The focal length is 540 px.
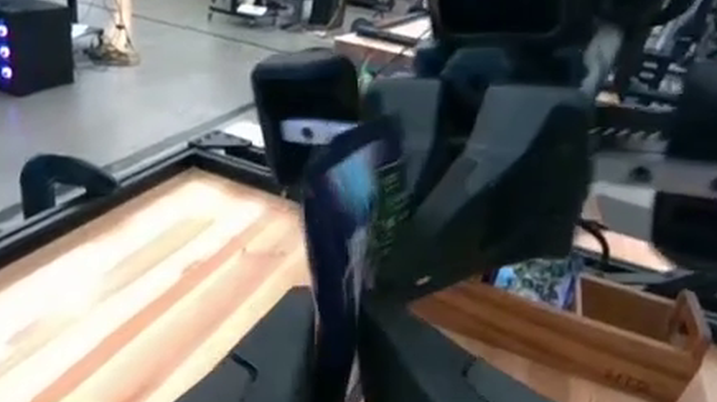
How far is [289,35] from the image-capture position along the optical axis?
524.0 centimetres

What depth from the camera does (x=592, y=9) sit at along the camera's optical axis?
0.619 ft

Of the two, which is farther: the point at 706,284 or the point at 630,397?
the point at 706,284

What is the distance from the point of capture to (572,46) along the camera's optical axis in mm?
196

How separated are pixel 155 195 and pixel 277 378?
0.538 meters

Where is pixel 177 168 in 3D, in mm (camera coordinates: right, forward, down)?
(-215, 613, -38)

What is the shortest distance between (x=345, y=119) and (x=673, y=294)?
1.352ft

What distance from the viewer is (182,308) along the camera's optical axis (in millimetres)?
409

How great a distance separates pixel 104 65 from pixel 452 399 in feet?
14.522

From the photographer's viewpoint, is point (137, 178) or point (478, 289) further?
point (137, 178)

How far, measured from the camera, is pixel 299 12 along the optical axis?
17.105ft

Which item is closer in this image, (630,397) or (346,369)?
(346,369)

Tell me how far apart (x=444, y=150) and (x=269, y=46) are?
193.79 inches

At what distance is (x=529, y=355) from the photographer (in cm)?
43.8

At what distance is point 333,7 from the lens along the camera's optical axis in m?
5.188

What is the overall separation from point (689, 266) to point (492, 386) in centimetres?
14.7

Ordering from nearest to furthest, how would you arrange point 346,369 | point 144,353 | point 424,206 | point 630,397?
point 346,369 → point 424,206 → point 144,353 → point 630,397

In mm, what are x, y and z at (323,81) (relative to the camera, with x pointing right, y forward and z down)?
(-14, 212, -47)

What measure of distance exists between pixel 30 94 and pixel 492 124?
372.5cm

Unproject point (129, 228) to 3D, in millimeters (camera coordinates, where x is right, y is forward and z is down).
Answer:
(-222, 494, 26)

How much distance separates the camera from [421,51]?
8.55 inches

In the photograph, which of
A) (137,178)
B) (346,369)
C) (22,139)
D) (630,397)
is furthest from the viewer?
(22,139)

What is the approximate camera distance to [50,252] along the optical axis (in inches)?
17.14
